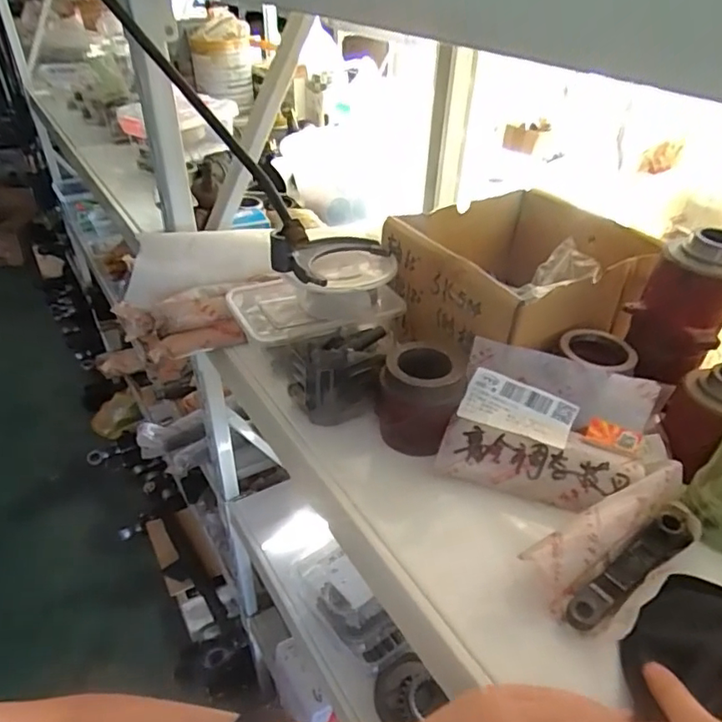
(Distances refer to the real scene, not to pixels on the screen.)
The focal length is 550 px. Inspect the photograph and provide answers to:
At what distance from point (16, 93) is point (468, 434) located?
6.267 ft

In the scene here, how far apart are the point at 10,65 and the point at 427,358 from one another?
1.813 m

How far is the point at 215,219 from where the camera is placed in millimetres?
685

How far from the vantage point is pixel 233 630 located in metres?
1.218

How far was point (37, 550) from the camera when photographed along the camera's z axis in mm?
1729

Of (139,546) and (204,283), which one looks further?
(139,546)

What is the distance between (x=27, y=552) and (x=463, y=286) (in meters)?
1.825

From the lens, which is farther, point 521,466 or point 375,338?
point 375,338

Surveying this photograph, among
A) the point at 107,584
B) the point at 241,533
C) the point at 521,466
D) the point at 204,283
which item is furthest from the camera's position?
the point at 107,584

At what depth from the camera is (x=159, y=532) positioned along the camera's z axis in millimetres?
1402

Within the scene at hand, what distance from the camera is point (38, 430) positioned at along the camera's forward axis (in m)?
1.996

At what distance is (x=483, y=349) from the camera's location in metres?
0.477

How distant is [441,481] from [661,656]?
19.4cm

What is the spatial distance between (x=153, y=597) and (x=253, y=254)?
1.420 m

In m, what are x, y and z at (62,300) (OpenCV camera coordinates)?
(-1.333, -0.267, 2.496)

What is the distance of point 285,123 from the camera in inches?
44.20

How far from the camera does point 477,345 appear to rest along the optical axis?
0.479 m

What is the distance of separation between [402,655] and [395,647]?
26 millimetres

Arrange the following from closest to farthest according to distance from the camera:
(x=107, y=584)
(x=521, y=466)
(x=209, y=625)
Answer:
(x=521, y=466) < (x=209, y=625) < (x=107, y=584)

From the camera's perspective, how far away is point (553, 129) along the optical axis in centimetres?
228.4

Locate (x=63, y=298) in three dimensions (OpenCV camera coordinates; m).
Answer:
(-1.324, -0.274, 2.493)

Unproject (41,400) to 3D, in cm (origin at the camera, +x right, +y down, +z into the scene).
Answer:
(-125.0, 15.6, 215.0)

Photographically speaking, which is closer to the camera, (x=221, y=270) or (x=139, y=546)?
(x=221, y=270)
